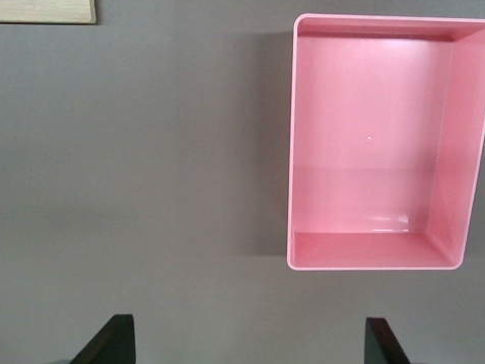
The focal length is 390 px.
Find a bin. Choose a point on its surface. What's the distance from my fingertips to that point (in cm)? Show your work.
Where the fingertips would meet: pixel (253, 324), depth ~ 16.4 cm
Bin: pixel (475, 140), depth ~ 49.7 cm
Ahead = object depth - fingertip depth = 49.7 - 16.4 = 33.3 cm
Right of the fingertips ~ 26.0 cm
Down from the fingertips ~ -11.3 cm
Distance = sqrt(ahead**2 + right**2 + down**2) = sqrt(33.3**2 + 26.0**2 + (-11.3)**2) = 43.7 cm
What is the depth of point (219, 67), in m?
0.545
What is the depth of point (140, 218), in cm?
60.5
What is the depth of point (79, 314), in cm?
65.2
